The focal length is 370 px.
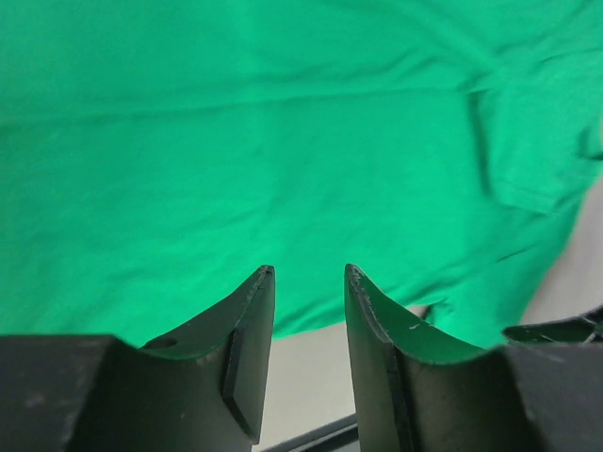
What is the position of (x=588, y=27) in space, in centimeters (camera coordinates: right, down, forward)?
(27.0, -19.0, 34.9)

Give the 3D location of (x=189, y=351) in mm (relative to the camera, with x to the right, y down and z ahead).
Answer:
(-21, 23, 66)

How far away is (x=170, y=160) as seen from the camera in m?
0.241

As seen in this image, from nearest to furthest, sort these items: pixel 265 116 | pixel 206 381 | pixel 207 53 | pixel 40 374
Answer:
pixel 40 374, pixel 206 381, pixel 207 53, pixel 265 116

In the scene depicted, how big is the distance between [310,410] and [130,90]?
0.325m

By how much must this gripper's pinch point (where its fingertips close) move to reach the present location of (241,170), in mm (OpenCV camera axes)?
(-47, -59, 114)

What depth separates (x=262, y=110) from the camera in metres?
0.255

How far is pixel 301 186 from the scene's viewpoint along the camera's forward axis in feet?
0.938

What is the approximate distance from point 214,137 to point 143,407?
22.6cm

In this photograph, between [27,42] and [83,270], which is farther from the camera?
[83,270]

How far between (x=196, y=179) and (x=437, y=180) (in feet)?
0.706

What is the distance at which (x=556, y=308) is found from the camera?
496 mm

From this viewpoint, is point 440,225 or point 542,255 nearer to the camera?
point 440,225

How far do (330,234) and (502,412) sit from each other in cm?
27.8

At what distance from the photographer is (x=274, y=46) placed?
0.244m

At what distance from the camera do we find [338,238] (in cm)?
31.5

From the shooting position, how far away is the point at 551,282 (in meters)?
0.472

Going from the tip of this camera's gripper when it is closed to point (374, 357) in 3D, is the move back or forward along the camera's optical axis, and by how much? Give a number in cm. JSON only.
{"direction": "back", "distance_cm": 7.3}

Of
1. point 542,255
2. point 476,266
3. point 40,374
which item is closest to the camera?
point 40,374

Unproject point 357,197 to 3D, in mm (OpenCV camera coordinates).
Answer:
(43, -25, 310)

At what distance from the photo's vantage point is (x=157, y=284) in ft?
0.867

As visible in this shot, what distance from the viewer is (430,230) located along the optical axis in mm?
355

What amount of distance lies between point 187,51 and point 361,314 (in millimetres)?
203

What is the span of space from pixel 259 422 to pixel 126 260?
0.184 metres

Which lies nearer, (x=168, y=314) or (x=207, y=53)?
(x=207, y=53)

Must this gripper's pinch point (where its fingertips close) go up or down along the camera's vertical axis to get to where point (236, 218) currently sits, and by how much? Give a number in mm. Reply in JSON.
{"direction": "up", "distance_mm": 25}

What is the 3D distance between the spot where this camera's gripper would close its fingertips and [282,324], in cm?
18.2
